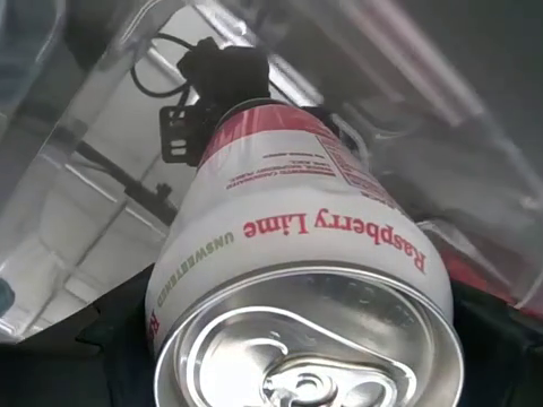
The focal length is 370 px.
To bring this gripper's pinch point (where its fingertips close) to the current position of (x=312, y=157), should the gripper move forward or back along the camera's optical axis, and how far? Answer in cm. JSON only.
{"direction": "back", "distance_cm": 2.4}

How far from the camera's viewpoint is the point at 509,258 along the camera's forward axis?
232 millimetres

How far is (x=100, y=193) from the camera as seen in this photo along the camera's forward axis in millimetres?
198

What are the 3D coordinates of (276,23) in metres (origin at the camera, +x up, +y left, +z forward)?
(0.085, -0.002, 0.173)

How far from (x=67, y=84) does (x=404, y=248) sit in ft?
0.58

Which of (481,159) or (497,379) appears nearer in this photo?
(497,379)

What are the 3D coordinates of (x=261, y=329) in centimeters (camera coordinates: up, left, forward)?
(-2.2, 0.2, 6.5)

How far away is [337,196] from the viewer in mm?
68

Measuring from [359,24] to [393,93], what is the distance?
0.124 feet

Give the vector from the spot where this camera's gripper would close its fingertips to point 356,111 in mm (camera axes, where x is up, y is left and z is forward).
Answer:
(66, -39, 81)

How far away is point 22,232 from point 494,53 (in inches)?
10.67

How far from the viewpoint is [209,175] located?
93 millimetres

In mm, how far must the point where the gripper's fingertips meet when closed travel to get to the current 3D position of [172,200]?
113

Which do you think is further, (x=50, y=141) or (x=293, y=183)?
(x=50, y=141)

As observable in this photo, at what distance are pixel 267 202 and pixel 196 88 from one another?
13.4 cm

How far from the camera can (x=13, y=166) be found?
0.614 feet

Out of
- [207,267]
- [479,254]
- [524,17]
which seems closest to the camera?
[207,267]

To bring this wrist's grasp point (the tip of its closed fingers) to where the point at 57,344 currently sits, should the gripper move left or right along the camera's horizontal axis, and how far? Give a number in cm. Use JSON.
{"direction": "left", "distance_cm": 3.7}

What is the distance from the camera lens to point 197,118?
18.6cm

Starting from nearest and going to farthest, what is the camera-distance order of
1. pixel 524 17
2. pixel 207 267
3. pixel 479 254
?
pixel 207 267, pixel 524 17, pixel 479 254

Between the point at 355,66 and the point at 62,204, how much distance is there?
0.17 meters

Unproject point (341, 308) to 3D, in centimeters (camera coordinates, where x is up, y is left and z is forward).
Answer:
(-1.8, -1.2, 6.5)

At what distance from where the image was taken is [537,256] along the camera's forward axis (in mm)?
233

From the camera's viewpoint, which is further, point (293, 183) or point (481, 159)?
point (481, 159)

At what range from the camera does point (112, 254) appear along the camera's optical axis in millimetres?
211

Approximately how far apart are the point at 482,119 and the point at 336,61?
0.282 feet

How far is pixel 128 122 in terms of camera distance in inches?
7.33
